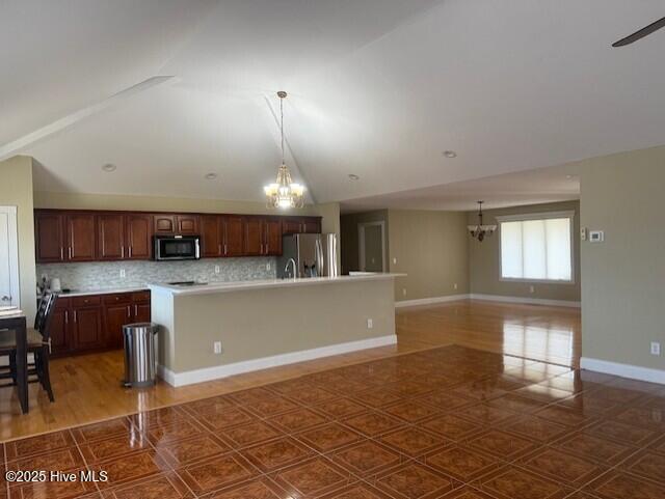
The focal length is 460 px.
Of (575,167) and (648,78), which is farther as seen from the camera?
(575,167)

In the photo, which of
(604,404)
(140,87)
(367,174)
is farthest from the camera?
(367,174)

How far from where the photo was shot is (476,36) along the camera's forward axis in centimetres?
390

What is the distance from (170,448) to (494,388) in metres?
3.00

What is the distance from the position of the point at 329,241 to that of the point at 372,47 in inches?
182

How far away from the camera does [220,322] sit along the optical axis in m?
5.09

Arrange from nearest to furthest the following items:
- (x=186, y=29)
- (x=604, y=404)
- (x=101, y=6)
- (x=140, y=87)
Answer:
(x=101, y=6) < (x=186, y=29) < (x=604, y=404) < (x=140, y=87)

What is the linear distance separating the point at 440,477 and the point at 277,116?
5146mm

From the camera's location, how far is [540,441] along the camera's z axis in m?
3.31

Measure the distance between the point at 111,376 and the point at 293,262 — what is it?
12.3 ft

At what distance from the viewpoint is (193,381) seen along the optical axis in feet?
16.0

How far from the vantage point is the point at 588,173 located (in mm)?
5133

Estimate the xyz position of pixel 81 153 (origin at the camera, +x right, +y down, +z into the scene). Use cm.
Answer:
(-331, -127, 612)

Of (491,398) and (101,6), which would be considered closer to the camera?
(101,6)

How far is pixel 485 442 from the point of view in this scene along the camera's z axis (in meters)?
3.30

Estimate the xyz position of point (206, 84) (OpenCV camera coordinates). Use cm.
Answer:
(-137, -179, 502)

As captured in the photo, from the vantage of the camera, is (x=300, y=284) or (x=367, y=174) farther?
(x=367, y=174)

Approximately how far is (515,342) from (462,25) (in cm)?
449

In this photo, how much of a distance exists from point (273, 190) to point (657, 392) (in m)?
4.42

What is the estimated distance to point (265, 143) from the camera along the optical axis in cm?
710

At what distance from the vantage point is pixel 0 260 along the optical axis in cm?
556

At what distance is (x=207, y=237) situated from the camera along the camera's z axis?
25.4ft

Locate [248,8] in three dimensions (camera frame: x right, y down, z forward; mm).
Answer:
(-557, -1604, 3088)
